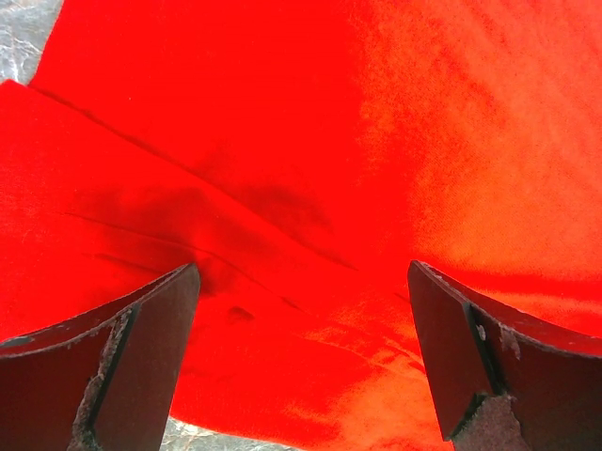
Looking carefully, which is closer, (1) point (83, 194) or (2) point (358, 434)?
(1) point (83, 194)

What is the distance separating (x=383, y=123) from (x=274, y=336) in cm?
11.3

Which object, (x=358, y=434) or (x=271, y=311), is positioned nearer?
(x=271, y=311)

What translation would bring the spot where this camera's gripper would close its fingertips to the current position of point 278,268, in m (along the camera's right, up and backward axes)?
(-0.011, 0.000, -0.019)

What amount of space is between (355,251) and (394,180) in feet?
0.13

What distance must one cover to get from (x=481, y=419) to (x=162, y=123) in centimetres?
14.1

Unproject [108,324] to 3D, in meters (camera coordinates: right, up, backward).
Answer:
(-0.046, -0.023, -0.085)

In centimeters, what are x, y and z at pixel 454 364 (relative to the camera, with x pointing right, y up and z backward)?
(4.2, -3.8, -10.3)

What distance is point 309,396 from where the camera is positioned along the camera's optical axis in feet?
0.60

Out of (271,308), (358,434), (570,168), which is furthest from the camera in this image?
(570,168)

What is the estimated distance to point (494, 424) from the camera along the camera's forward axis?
81mm

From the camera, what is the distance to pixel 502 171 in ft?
0.67

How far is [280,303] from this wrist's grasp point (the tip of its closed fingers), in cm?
2.9

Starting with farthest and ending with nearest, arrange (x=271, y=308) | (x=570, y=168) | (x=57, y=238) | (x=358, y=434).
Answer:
1. (x=570, y=168)
2. (x=358, y=434)
3. (x=271, y=308)
4. (x=57, y=238)

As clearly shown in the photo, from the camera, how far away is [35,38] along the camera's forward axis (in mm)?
124

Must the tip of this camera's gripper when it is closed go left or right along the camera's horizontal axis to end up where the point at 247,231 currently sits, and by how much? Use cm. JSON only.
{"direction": "left", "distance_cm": 2.4}

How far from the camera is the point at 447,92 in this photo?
0.604 ft

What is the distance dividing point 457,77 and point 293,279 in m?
0.13

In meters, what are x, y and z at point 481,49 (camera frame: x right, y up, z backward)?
(0.089, 0.091, -0.186)

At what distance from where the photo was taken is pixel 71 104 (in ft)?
0.43

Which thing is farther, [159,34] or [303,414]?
[303,414]

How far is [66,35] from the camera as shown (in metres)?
0.13

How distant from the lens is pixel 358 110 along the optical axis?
0.17 m

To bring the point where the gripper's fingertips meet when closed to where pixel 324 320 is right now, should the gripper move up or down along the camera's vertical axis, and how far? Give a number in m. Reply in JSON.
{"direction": "down", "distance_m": 0.027}

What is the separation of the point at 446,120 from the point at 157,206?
0.14 meters

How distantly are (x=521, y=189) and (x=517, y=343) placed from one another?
16.9 cm

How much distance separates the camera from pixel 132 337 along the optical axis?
92mm
